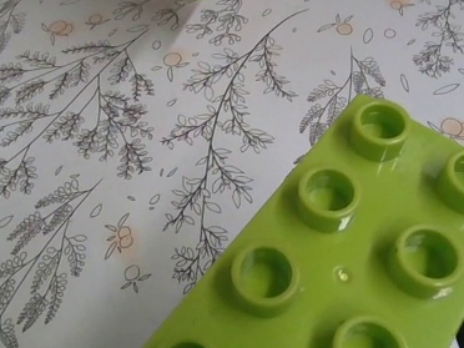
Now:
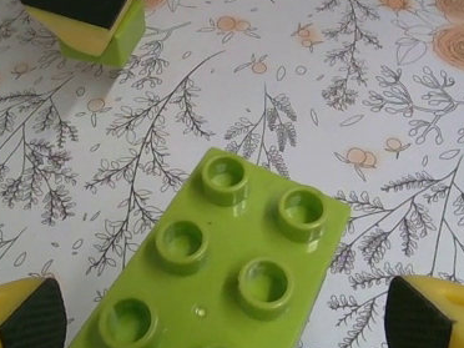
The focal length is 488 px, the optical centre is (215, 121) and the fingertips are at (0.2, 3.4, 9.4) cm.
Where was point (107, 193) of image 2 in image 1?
[185, 150]
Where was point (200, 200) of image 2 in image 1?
[345, 150]
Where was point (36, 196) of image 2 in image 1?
[112, 148]
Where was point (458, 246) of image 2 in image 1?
out of view
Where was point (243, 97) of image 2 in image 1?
[328, 59]
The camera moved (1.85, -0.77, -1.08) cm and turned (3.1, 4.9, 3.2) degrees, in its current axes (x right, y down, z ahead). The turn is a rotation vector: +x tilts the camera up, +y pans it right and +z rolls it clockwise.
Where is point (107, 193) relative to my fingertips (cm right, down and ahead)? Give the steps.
Match in image 1: (185, 150)
Lens distortion: small
Corrected for the turn = (185, 150) rotated by (-3.1, -4.9, -3.2) degrees = (145, 180)
Parallax in x = 145 - 107 = 38 px
Pixels from centre = 145 - 215 = -70 px
Depth = (focal length * move right - pixels from centre * move ahead) / parallax = (488 * 1.85 - (-70) * (-1.08)) / 38 = (902.8 - 75.6) / 38 = 827.2 / 38 = 21.8 cm
Right of the camera = (x - centre x) * depth / focal length = (107 - 215) * 21.8 / 488 = -4.8 cm
Down from the camera = (y - centre y) * depth / focal length = (193 - 121) * 21.8 / 488 = 3.2 cm
From the fingertips = (right, down, depth) - fingertips = (-4.8, 3.2, 21.8) - (0.2, 3.4, 9.4) = (-5.0, -0.2, 12.4) cm
If I closed now, would that point be between the fingertips? no
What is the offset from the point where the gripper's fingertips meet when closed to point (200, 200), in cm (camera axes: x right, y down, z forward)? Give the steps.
Match in image 1: (345, 150)
Lens distortion: small
Corrected for the turn = (345, 150) rotated by (-3.1, -4.9, -3.2) degrees = (304, 170)
Parallax in x = 304 - 200 = 104 px
Pixels from centre = 304 - 215 = 89 px
Depth = (focal length * move right - pixels from centre * move ahead) / parallax = (488 * 1.85 - 89 * (-1.08)) / 104 = (902.8 - (-96.12)) / 104 = 998.92 / 104 = 9.6 cm
Right of the camera = (x - centre x) * depth / focal length = (200 - 215) * 9.6 / 488 = -0.3 cm
Down from the camera = (y - centre y) * depth / focal length = (200 - 121) * 9.6 / 488 = 1.6 cm
From the fingertips = (right, down, depth) - fingertips = (-0.3, 1.6, 9.6) - (0.2, 3.4, 9.4) = (-0.5, -1.8, 0.2) cm
If I closed now, would that point be between the fingertips? maybe
